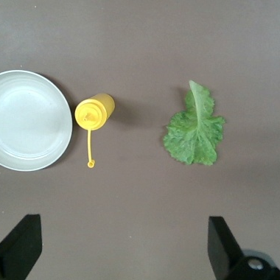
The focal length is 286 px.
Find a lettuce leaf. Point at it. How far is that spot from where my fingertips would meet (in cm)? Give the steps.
Where the fingertips would meet: at (127, 223), depth ≈ 16.4 cm
Lettuce leaf: at (194, 130), depth ≈ 54.9 cm
Forward = object depth - fingertip depth = 54.9 - 16.4 = 38.5 cm
Right of the fingertips ≈ 10.3 cm
Down from the fingertips ≈ -3.9 cm
Distance = √(forward² + right² + down²) = √(38.5² + 10.3² + (-3.9)²) = 40.0 cm
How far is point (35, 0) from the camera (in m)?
0.531
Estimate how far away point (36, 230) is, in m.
0.145
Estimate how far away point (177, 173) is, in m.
0.588
